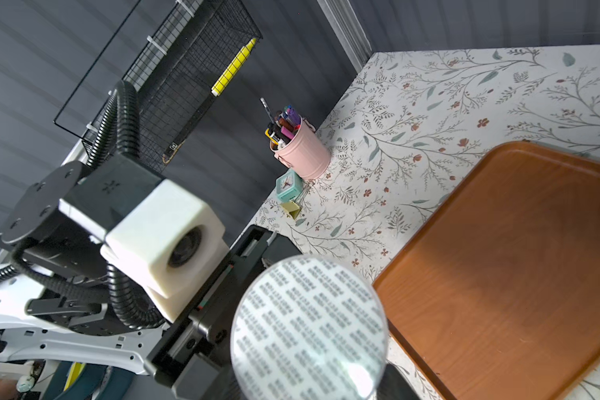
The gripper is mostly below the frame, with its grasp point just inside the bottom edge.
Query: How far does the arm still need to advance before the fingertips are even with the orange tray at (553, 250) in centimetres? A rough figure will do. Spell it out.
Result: Twenty centimetres.
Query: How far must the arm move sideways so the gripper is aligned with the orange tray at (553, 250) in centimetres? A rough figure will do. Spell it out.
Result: Twenty-seven centimetres to the right.
